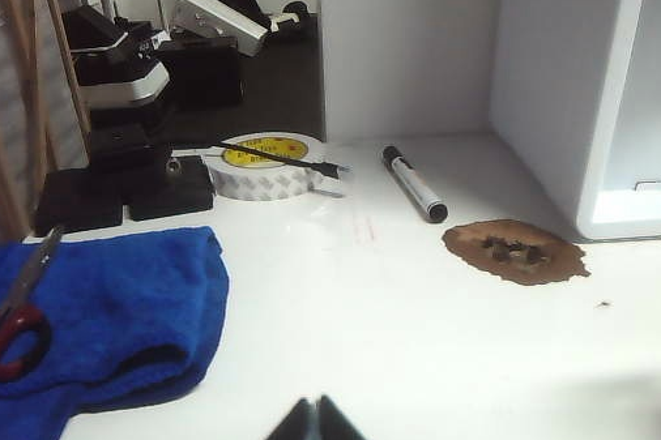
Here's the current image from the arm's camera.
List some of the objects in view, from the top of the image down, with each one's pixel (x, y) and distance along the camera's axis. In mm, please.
1. black cable: [327, 169], 532 mm
2. white tape roll: [271, 180], 539 mm
3. white marker: [434, 210], 484 mm
4. brown leaf-like piece: [519, 252], 438 mm

